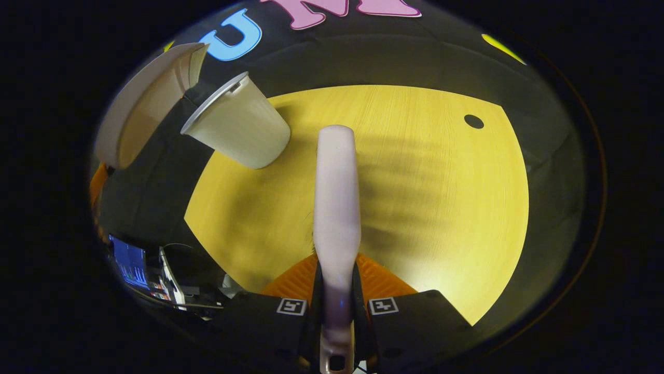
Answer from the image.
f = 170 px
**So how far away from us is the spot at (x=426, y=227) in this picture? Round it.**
24 centimeters

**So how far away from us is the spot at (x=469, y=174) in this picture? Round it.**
24 centimeters

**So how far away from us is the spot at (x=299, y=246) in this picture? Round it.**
31 centimeters

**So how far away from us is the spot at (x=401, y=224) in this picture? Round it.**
26 centimeters

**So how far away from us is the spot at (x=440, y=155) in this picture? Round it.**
27 centimeters

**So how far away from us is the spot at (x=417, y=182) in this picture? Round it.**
27 centimeters

